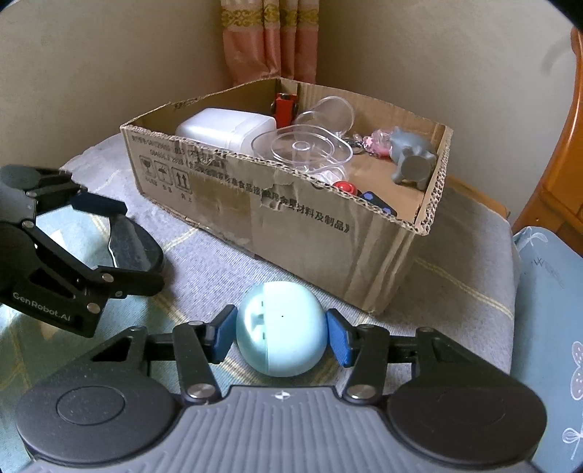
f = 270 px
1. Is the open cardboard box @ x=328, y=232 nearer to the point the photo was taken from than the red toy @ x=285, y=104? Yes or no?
yes
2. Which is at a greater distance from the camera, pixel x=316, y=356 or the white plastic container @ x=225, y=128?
the white plastic container @ x=225, y=128
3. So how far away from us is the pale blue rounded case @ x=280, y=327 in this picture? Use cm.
roughly 12.3 centimeters
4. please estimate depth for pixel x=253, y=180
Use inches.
roughly 5.8 inches
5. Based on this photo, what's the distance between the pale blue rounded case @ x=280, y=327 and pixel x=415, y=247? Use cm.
roughly 7.3 centimeters
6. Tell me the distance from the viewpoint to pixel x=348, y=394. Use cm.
roughly 5.6 centimeters
